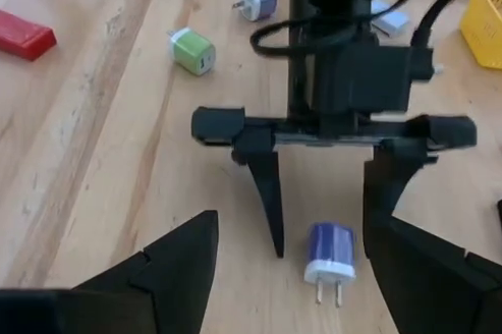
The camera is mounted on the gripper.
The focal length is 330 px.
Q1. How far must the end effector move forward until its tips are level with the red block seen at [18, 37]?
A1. 221 mm

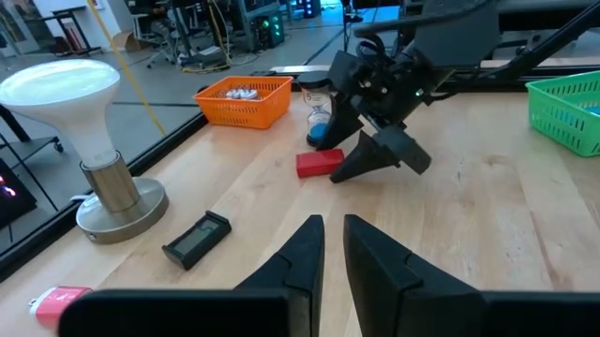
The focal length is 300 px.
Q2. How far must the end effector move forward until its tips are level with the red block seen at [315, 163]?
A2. 265 mm

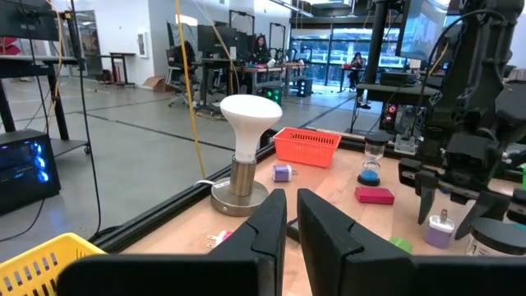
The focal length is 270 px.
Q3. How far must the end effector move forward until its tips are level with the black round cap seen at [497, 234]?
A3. 103 mm

